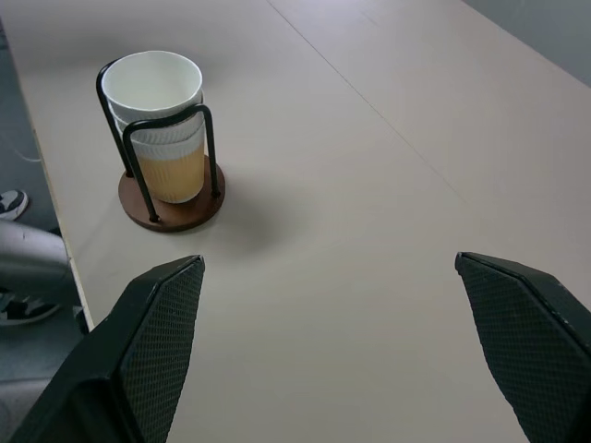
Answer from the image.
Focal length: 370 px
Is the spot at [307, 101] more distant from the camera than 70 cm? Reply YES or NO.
NO

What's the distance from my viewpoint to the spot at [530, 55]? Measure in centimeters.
63.2 cm or so.

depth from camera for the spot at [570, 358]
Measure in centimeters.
That's 6.2 cm.

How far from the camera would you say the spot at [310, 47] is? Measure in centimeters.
54.3 cm or so.

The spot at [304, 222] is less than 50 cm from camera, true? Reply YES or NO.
YES

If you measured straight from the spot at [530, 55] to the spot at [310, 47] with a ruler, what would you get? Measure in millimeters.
Looks like 403 mm.

